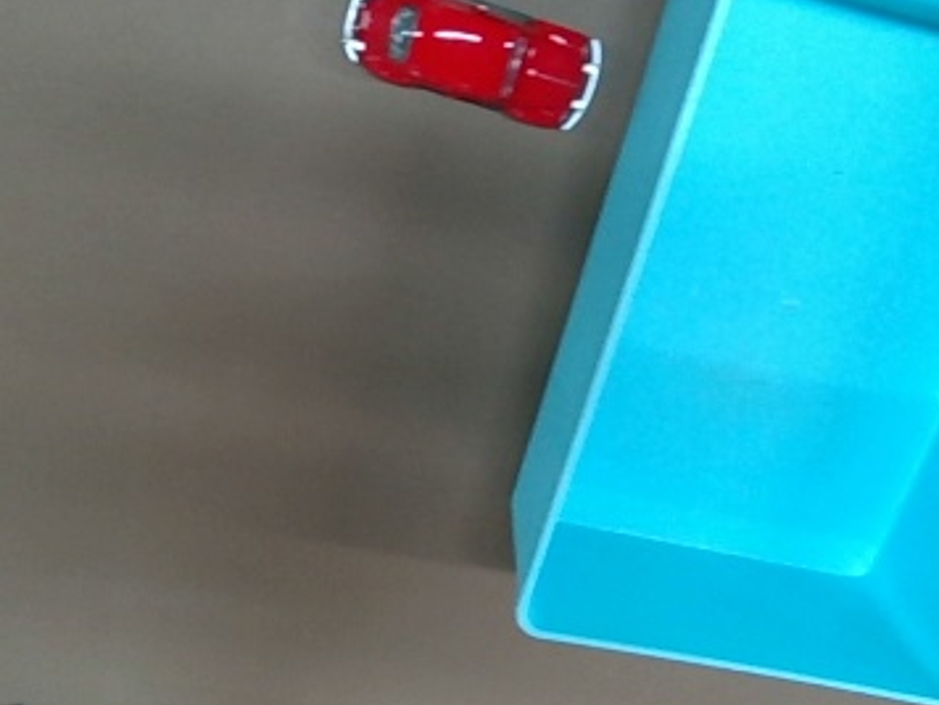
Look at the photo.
Find the true width of the car at (x=428, y=35).
Options: 4 cm | 12 cm | 2 cm | 7 cm
4 cm
Guess how far the rectangular turquoise-blue plastic bin is from the lens.
Options: 163 cm | 92 cm | 51 cm
51 cm
Give an estimate of the overall length of the car at (x=428, y=35).
Options: 22 cm | 12 cm
12 cm
please estimate depth for the car at (x=428, y=35)
Options: 44 cm | 16 cm | 27 cm | 73 cm
44 cm
